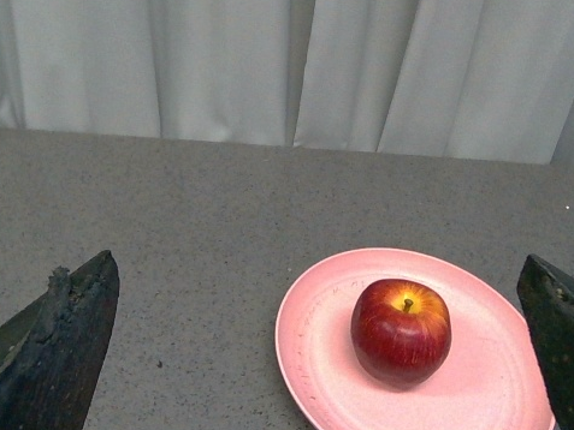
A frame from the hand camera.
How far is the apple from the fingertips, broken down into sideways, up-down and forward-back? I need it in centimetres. 8.8 cm to the right; 20.3 cm down; 18.2 cm forward
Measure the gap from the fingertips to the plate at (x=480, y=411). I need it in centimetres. approximately 35.2 cm
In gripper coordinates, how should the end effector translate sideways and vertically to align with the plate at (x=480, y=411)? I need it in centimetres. 15.5 cm to the right; 27.6 cm down
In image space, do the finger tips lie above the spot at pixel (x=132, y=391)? yes
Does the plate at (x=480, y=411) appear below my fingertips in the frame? yes
